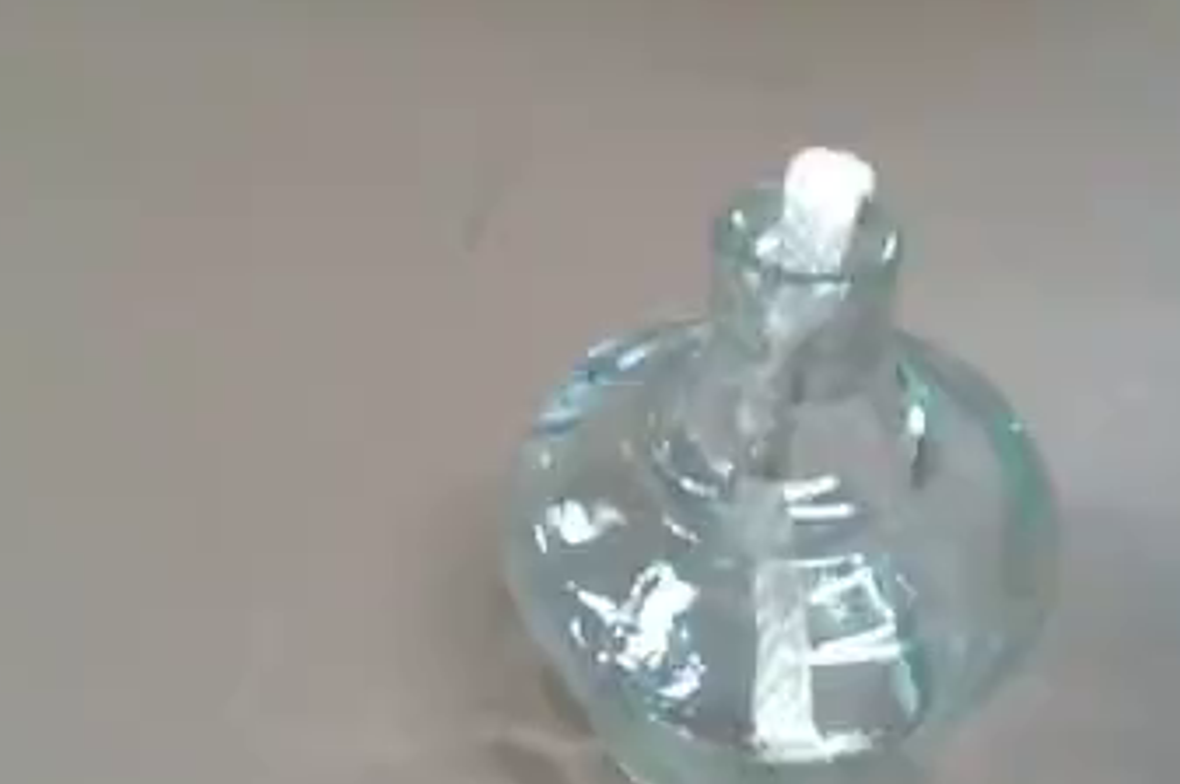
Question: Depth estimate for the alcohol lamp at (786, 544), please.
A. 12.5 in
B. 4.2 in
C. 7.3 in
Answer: C.

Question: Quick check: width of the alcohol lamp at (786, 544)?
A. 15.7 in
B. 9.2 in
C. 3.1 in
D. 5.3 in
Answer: C.

